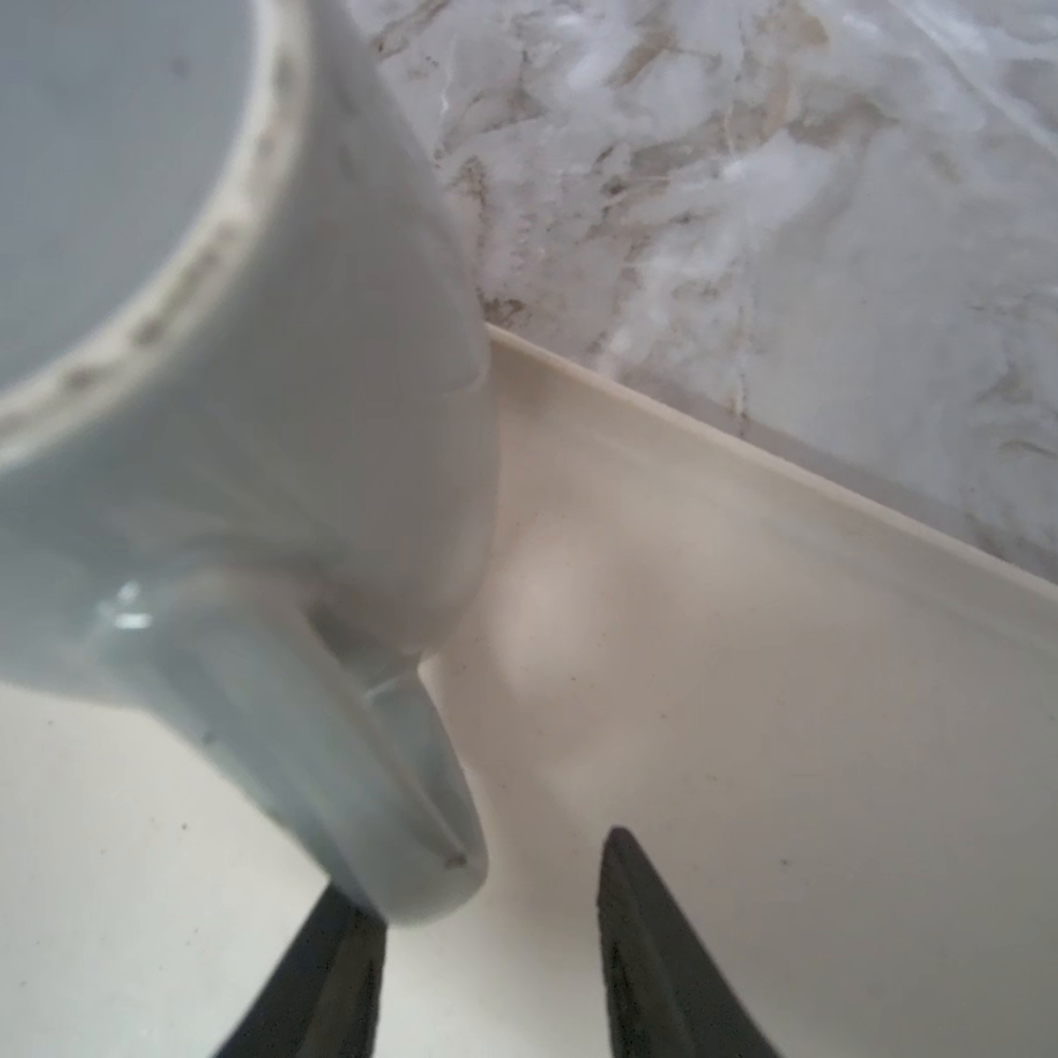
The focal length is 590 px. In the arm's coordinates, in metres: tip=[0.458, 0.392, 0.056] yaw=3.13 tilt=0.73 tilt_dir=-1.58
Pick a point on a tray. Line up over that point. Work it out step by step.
Tray: pixel (992, 828)
Going straight down, the gripper lands at: (498, 828)
Gap right in the picture ≈ 0.103 m
Gap up in the picture ≈ 0.000 m
Picture right, in the arm's axes = (cos(yaw), sin(yaw)) = (cos(3.13), sin(3.13)) = (-1.000, 0.012)
Picture up, in the arm's axes = (-sin(yaw), cos(yaw)) = (-0.012, -1.000)
Move = gap right × picture right + gap up × picture up = 0.103 × (-1.000, 0.012) + 0.000 × (-0.012, -1.000) = (-0.103, 0.001) m
Target = tip + move = (0.458, 0.392) + (-0.103, 0.001) = (0.355, 0.393) m
Distance to move = √((-0.103)² + 0.001²) = 0.103 m
Lined up already (within 0.02 m)? 0.103 ≥ 0.02, so no
